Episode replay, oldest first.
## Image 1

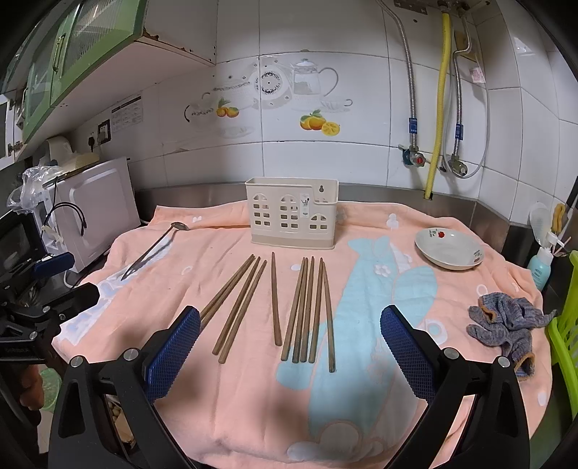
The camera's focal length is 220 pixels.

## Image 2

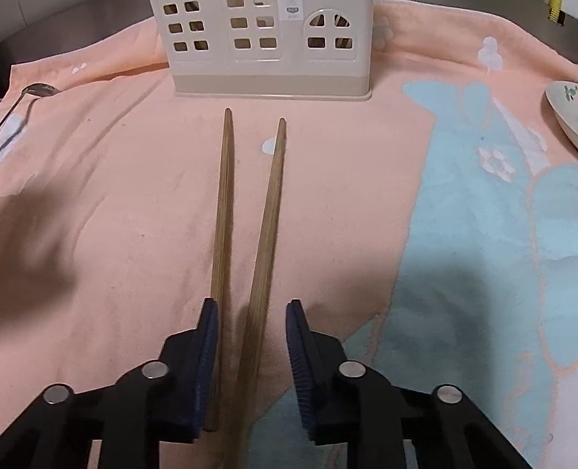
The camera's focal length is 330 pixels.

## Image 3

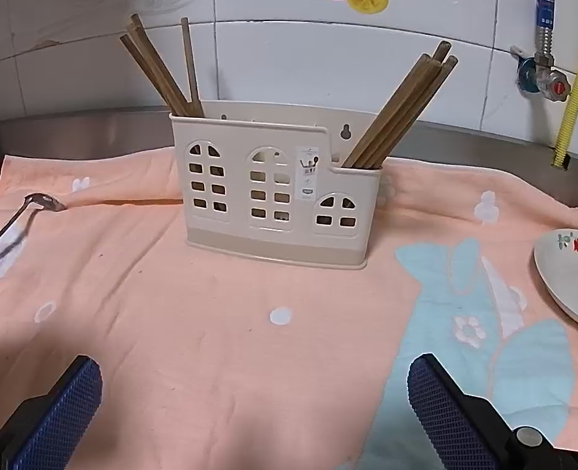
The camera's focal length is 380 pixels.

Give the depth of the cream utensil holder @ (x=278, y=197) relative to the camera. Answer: 34.2 cm
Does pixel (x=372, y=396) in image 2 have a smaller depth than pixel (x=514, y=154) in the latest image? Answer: yes
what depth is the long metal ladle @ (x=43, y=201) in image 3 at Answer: 40.9 cm
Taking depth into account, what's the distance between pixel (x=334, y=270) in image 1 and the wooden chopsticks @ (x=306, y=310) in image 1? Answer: 11.8 cm
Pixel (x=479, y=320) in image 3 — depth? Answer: 31.8 cm
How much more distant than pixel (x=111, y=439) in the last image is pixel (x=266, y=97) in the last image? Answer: 23.2 cm
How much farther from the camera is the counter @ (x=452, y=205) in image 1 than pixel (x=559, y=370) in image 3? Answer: 23.5 cm
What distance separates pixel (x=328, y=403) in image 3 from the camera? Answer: 24.9 cm
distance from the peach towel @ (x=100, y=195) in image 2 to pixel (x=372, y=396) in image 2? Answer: 21.2 cm
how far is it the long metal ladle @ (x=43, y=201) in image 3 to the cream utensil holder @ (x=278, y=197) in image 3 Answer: 30.6 cm
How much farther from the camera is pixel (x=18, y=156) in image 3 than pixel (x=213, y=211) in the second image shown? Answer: 30.2 cm
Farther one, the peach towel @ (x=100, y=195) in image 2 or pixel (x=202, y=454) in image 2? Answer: the peach towel @ (x=100, y=195) in image 2
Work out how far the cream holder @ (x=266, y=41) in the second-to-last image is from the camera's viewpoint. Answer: 23.2 cm
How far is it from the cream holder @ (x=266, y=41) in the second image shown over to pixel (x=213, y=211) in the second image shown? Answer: 15.2 cm
